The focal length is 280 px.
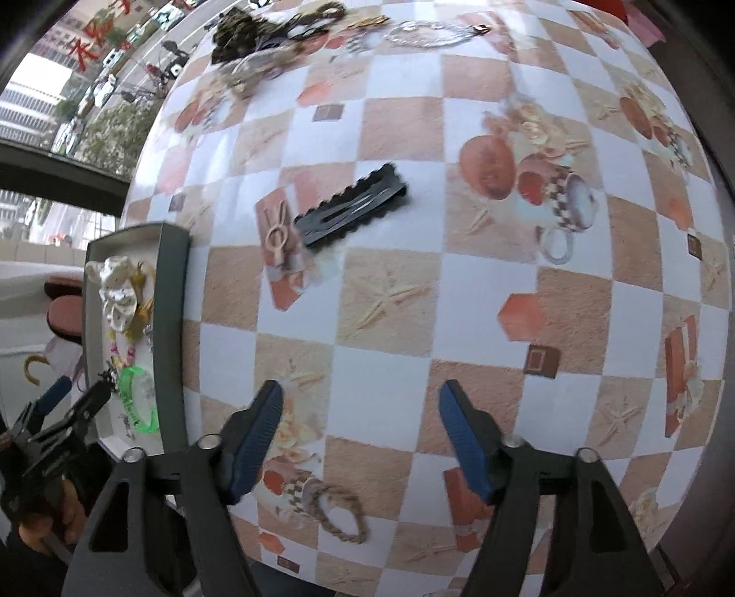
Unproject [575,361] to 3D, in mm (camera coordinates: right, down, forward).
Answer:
(143, 32, 145)

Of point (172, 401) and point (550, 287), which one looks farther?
point (172, 401)

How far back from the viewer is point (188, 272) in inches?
8.94

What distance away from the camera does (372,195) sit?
17.5cm

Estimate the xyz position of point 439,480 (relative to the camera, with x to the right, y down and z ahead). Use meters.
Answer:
(0.056, 0.117, 0.168)

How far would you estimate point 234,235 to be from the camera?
213 mm

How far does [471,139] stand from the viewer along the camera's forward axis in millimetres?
164

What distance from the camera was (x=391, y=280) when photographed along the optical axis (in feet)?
0.588

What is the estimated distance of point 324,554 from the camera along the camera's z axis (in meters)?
0.190

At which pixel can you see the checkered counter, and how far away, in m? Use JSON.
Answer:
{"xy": [390, 294], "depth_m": 0.179}

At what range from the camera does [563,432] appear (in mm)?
145

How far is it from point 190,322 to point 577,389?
31.5cm

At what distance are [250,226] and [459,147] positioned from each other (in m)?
0.171

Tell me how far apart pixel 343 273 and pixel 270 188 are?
0.098 metres

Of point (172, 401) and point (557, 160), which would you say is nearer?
point (557, 160)

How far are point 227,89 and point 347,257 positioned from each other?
0.904 feet

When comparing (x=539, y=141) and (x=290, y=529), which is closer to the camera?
(x=539, y=141)

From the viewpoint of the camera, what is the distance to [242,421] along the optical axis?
0.268ft

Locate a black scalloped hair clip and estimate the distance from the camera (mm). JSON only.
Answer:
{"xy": [352, 213], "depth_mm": 180}
